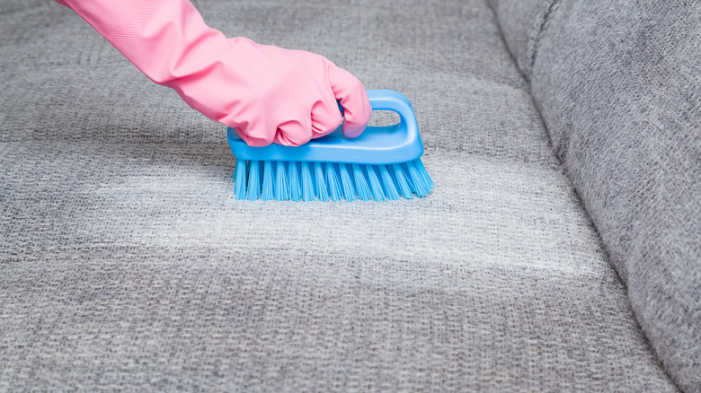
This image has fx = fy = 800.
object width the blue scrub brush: 56 millimeters
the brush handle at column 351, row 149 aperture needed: 56 millimeters
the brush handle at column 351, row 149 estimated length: 144 millimeters
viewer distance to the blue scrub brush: 629 millimeters
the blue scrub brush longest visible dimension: 151 millimeters
